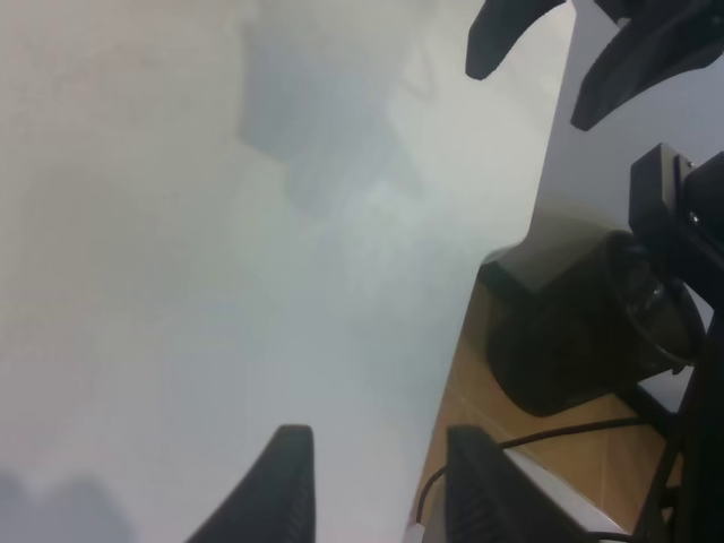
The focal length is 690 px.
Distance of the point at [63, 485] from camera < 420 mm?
Yes

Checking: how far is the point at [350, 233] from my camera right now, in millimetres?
299 mm

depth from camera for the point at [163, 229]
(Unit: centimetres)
24 cm

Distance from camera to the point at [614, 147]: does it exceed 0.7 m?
Yes

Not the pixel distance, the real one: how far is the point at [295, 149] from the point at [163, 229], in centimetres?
8 cm

